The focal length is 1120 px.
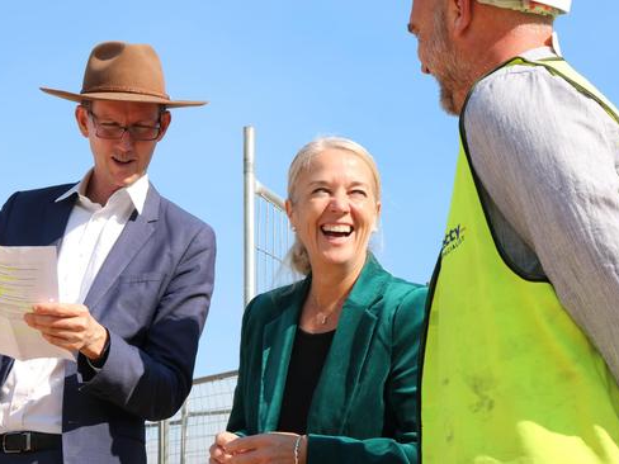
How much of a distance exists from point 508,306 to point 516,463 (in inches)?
12.3

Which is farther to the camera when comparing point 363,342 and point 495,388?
point 363,342

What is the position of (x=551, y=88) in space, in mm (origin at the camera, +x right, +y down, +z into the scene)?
(503, -300, 2331)

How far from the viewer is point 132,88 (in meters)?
4.49

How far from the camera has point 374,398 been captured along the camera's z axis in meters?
3.63

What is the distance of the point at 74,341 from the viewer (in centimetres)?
369

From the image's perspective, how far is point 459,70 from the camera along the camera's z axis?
263 cm

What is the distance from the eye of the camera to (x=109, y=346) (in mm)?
3804

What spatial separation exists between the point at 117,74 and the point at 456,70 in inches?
86.2

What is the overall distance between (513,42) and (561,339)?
729 millimetres

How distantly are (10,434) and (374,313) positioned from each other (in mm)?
1341

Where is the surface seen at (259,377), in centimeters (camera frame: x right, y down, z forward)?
(-18, 51, 394)

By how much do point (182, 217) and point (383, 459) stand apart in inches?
58.6

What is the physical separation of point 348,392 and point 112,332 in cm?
88

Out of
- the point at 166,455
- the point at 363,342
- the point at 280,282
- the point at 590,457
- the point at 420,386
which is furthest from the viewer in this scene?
the point at 166,455

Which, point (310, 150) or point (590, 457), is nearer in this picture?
point (590, 457)

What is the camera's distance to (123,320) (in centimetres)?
407

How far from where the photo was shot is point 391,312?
12.5 feet

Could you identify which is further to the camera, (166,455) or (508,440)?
(166,455)

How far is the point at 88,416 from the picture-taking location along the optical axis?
12.8 feet

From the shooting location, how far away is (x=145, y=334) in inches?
164

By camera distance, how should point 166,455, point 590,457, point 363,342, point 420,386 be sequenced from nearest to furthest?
point 590,457, point 420,386, point 363,342, point 166,455

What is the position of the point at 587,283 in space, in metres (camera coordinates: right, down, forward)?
(0.54, 0.10, 2.16)
